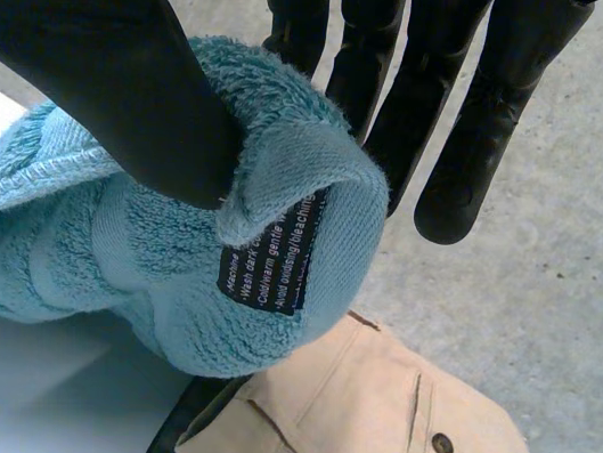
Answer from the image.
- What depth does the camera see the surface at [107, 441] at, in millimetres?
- The camera is 290 millimetres from the surface at [107, 441].
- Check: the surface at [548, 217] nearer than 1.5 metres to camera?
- yes
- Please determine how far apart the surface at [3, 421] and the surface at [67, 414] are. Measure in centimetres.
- 3.6 centimetres
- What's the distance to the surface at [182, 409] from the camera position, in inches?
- 12.7 inches from the camera.
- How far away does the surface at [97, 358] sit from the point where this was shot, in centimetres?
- Estimated at 34.5 centimetres.
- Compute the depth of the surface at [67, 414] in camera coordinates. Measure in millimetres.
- Roughly 293 millimetres from the viewpoint.
